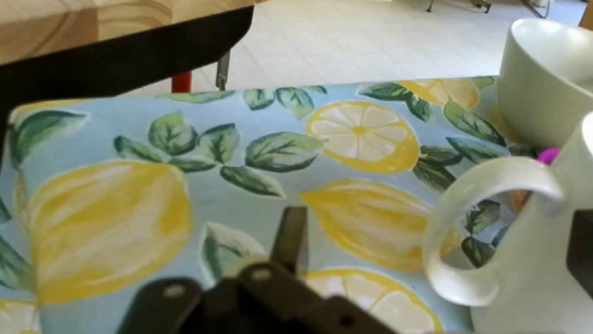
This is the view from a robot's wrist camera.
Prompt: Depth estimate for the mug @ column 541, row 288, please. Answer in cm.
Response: Around 17.0 centimeters.

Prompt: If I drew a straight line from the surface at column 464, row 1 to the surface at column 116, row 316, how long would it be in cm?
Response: It comes to 352.4 centimeters.

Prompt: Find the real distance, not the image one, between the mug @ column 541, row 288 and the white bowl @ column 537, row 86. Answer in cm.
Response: Estimated: 18.1 centimeters.

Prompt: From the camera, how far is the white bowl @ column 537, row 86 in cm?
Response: Approximately 30.7 centimeters.

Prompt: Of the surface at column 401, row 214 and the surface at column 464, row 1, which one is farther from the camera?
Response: Looks like the surface at column 464, row 1.

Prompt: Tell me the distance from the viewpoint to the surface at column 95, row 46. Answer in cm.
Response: Depth: 38.4 centimeters.

